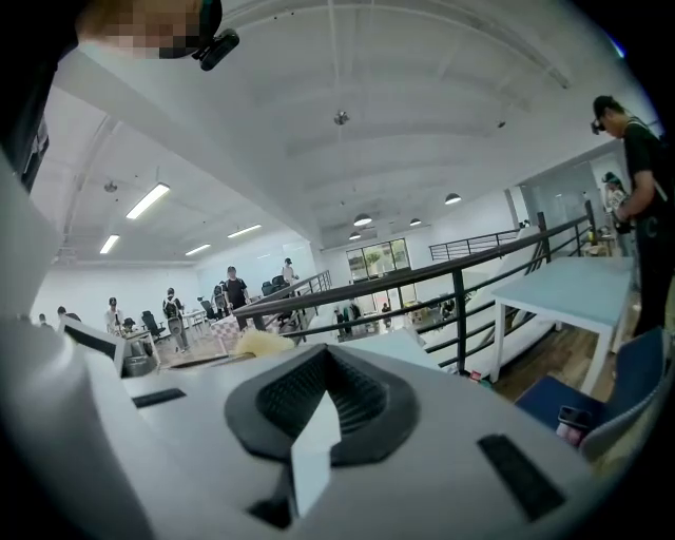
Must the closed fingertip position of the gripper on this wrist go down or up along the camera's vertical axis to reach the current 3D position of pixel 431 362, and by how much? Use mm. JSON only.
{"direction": "down", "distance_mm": 270}

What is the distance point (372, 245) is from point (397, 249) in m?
1.006

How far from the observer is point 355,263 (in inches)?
245.14

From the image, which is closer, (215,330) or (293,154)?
(215,330)

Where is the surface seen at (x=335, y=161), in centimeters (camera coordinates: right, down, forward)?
(16.9, -252.3, 331.2)

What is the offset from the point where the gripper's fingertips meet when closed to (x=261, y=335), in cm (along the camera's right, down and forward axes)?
(-7.3, 2.5, 6.6)

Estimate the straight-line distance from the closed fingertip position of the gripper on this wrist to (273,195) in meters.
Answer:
2.269

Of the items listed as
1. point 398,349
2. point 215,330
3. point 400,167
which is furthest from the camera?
point 400,167

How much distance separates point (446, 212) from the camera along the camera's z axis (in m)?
5.436

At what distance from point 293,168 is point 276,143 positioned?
83.0 cm

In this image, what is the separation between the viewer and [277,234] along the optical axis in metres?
5.119

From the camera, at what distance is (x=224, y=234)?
16.304 ft

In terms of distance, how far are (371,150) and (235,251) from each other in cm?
516.8

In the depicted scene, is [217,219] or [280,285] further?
[217,219]

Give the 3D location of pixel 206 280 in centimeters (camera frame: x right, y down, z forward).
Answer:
(-447.4, 37.4, 500.2)

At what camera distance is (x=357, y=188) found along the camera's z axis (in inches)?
183.04

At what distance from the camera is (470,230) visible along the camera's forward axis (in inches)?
169.49

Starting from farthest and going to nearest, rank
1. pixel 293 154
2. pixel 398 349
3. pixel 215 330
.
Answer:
pixel 293 154 > pixel 215 330 > pixel 398 349

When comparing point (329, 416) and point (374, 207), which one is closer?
point (329, 416)

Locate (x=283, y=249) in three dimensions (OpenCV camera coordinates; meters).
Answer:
(-1.489, -0.666, 5.086)

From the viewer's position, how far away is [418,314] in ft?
18.459

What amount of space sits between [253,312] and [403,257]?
6171 mm

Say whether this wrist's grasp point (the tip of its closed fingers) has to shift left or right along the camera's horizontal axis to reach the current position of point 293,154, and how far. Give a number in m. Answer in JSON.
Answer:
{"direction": "left", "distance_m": 0.703}

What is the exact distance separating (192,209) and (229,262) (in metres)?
2.280

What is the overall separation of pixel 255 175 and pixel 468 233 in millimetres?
6335

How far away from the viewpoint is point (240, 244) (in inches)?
202.90

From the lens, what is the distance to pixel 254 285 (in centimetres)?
509.5
